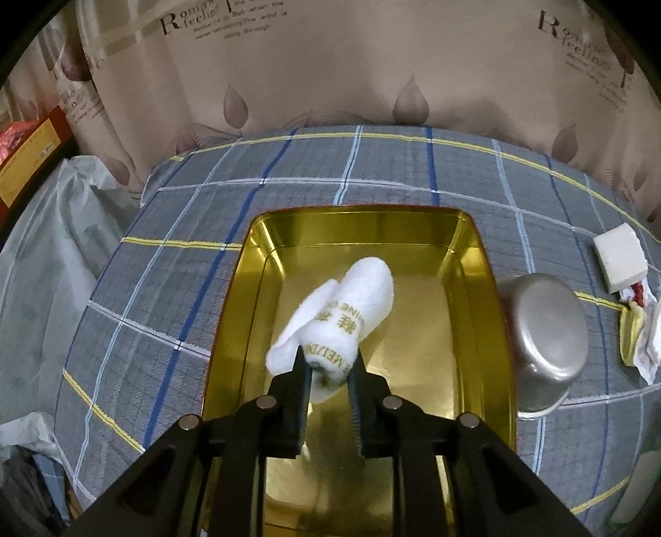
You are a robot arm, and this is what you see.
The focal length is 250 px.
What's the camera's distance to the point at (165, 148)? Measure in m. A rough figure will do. 0.38
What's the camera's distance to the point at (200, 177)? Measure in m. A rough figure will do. 0.34
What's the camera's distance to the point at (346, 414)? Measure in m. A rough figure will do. 0.16
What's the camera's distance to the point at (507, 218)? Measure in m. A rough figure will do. 0.22
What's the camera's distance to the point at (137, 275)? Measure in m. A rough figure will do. 0.25
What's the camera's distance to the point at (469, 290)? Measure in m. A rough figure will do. 0.17
